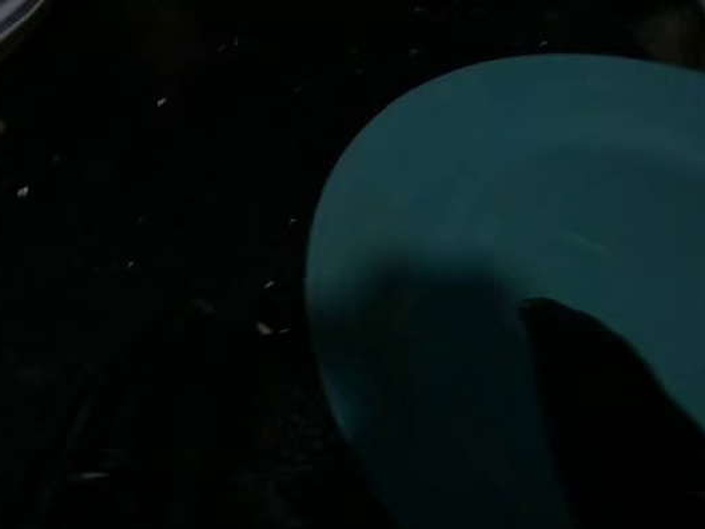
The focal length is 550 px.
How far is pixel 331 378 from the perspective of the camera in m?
0.136

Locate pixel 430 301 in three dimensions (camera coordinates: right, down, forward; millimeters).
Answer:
(23, 11, 162)

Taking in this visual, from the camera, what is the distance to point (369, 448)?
0.125 metres

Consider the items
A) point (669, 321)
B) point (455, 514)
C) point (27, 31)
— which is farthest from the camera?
point (27, 31)

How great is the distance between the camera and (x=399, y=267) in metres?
0.168

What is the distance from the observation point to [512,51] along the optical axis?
0.269m

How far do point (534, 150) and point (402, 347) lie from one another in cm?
10.5

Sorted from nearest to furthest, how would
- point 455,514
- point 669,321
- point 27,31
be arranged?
1. point 455,514
2. point 669,321
3. point 27,31

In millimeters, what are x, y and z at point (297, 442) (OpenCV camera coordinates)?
(-14, 43, 130)

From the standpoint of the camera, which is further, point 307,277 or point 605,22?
point 605,22

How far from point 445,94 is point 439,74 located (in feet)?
0.127

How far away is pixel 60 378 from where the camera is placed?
6.04 inches

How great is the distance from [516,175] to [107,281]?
0.487 feet

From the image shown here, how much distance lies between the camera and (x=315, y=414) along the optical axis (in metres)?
0.134

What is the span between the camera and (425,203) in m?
0.185

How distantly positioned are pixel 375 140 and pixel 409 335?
0.080 metres

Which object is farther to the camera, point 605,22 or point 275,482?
point 605,22

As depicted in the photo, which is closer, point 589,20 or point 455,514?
point 455,514

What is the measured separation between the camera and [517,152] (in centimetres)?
20.7

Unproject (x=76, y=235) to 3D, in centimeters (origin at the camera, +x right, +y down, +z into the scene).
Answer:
(-9.7, -1.0, 18.5)

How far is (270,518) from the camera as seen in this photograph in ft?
0.401

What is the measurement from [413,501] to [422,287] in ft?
0.207

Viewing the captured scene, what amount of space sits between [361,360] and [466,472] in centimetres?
3.8
